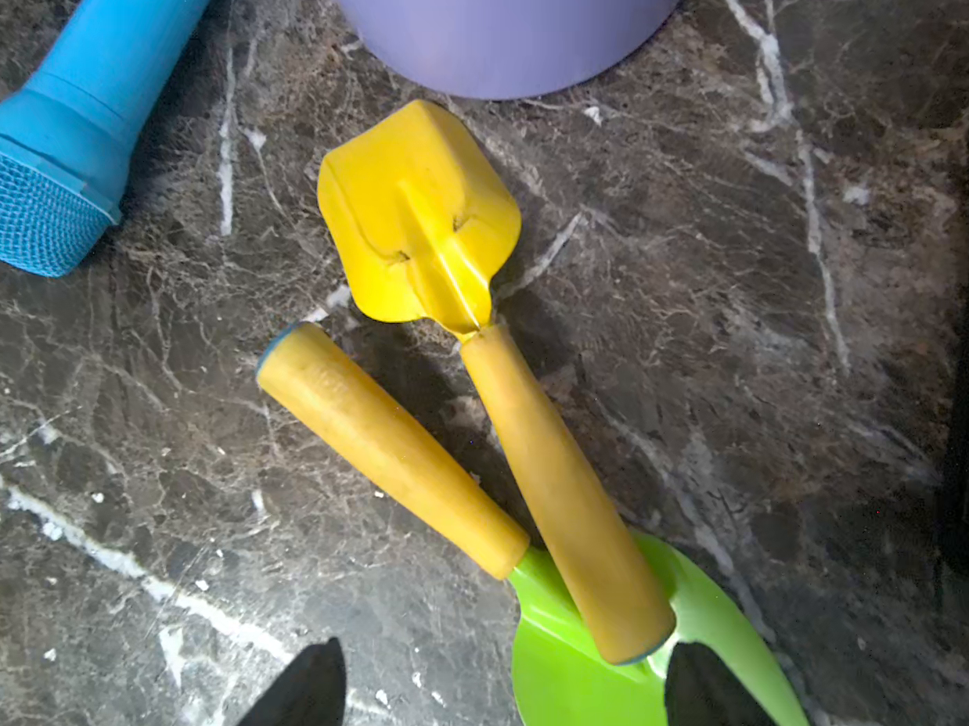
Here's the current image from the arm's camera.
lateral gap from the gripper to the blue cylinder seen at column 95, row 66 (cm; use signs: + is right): -15.4
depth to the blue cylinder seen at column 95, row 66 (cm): 19.8
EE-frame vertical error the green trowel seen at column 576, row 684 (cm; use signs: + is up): -7.2
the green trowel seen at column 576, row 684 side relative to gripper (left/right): right
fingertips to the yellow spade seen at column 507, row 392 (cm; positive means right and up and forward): +0.2, +0.7, +8.0
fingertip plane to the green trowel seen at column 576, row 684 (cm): 4.5
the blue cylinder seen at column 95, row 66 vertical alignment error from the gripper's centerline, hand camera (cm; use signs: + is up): +9.3
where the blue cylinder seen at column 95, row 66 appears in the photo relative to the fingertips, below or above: above
